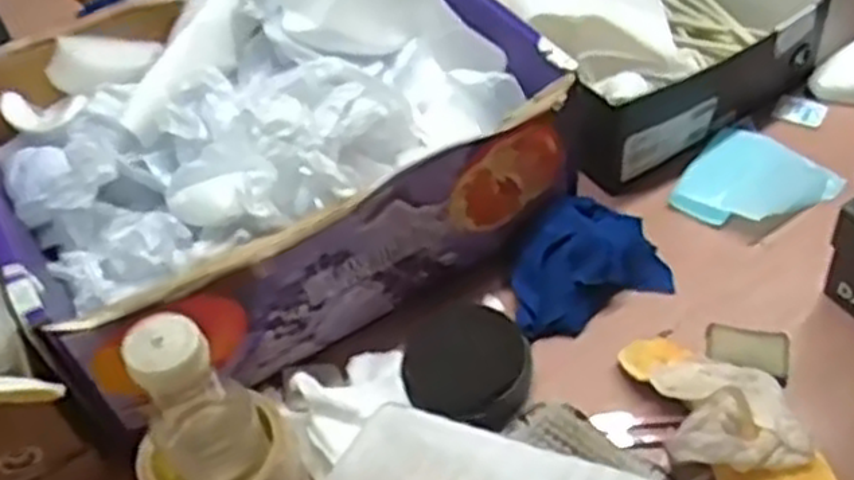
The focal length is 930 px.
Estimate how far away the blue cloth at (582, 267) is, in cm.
72.9
